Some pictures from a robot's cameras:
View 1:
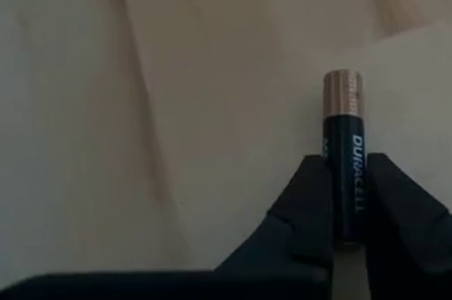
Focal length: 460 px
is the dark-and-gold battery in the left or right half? right
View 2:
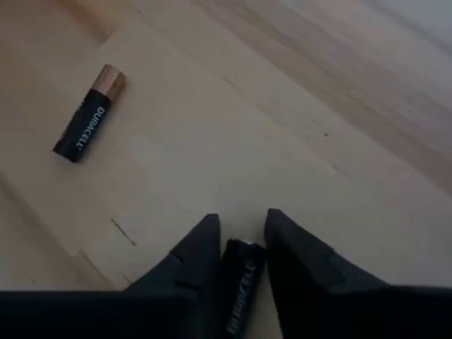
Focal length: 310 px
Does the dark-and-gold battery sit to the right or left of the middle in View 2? left
